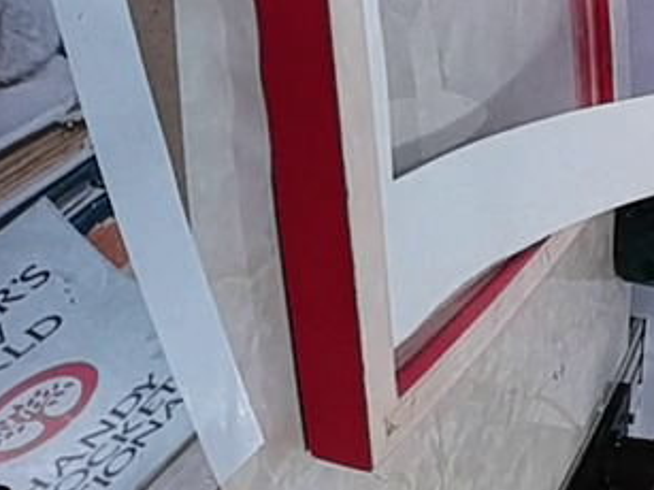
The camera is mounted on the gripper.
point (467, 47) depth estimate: 27.9 cm
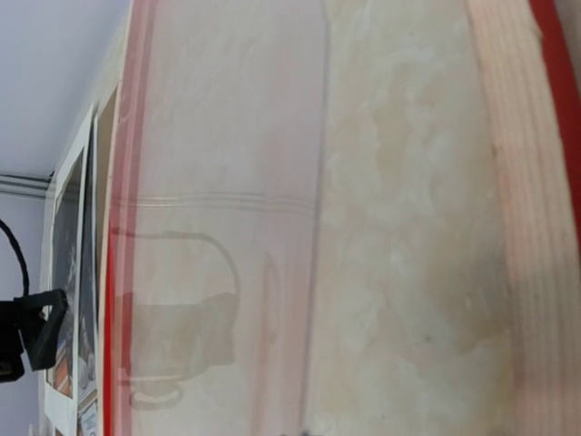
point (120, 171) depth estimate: 36.3 cm
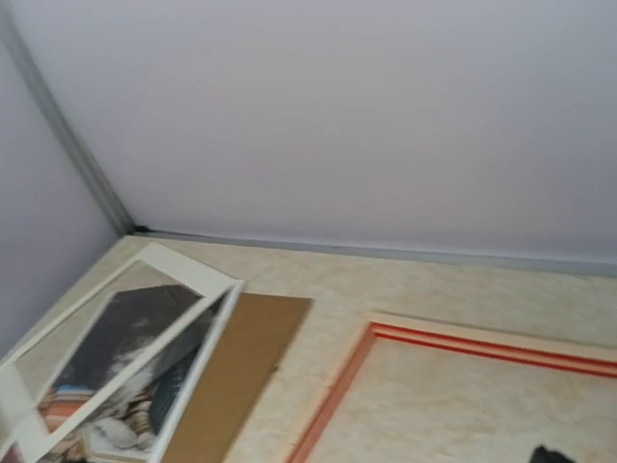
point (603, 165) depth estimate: 48.5 cm
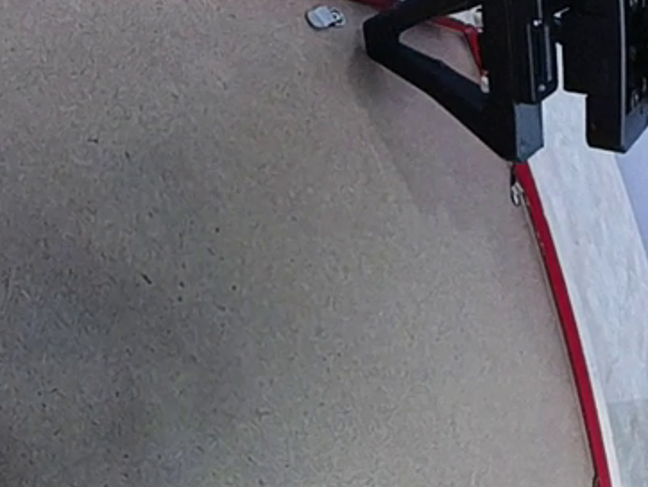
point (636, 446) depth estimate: 39.7 cm
